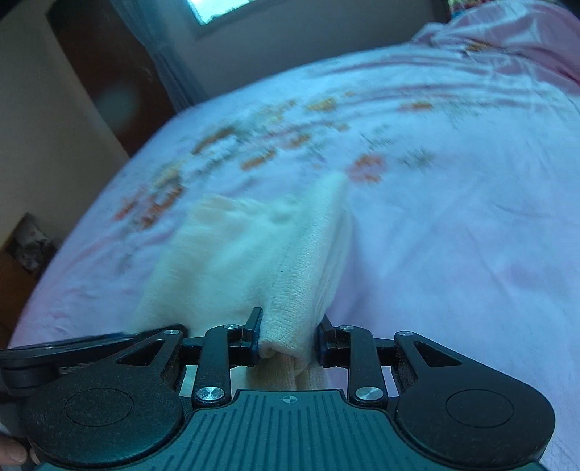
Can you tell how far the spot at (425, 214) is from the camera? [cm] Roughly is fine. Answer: Maybe 21 cm.
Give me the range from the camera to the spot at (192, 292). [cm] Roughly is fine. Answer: Roughly 20 cm.
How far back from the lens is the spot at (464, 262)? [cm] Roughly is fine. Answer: Close to 16 cm.
